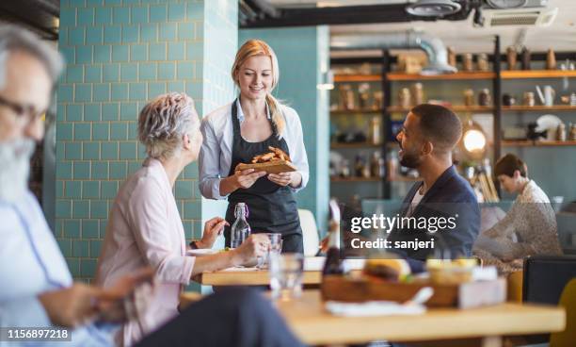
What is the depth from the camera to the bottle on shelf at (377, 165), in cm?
1054.7
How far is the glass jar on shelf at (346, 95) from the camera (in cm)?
1072.7
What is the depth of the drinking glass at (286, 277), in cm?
206.2
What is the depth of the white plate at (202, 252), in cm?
307.4
